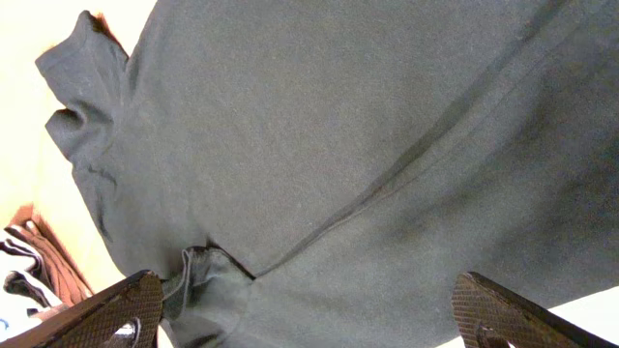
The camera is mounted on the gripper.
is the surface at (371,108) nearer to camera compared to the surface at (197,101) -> yes
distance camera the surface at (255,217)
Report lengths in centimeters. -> Roughly 28.8 centimeters from the viewpoint.
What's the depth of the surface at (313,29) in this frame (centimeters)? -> Roughly 21.3 centimeters from the viewpoint.
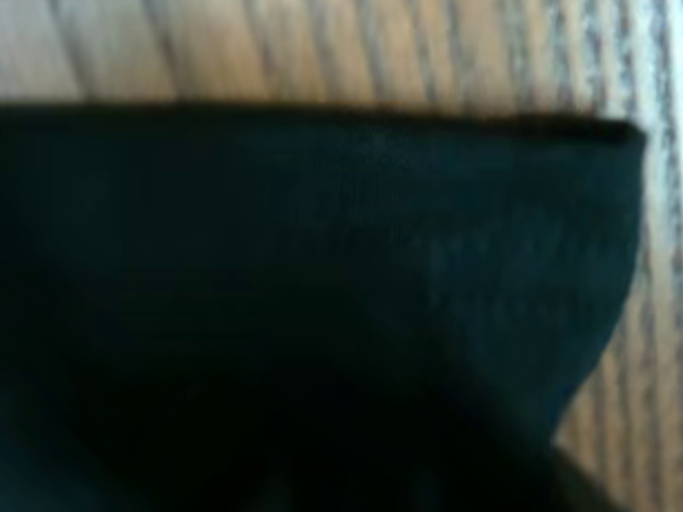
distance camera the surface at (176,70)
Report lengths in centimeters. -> Roughly 7.9 centimeters from the viewpoint.
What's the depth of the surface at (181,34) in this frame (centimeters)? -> Roughly 7.7 centimeters from the viewpoint.
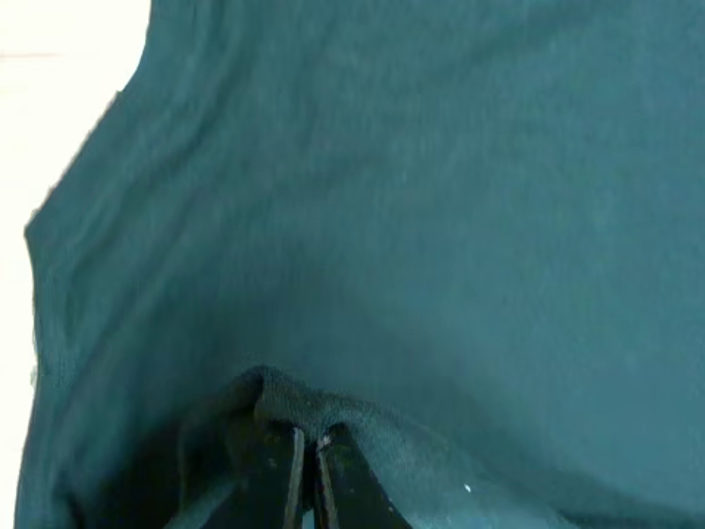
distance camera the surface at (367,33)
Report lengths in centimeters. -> Roughly 23.6 centimeters from the viewpoint.
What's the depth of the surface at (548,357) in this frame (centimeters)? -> Roughly 24.2 centimeters from the viewpoint.
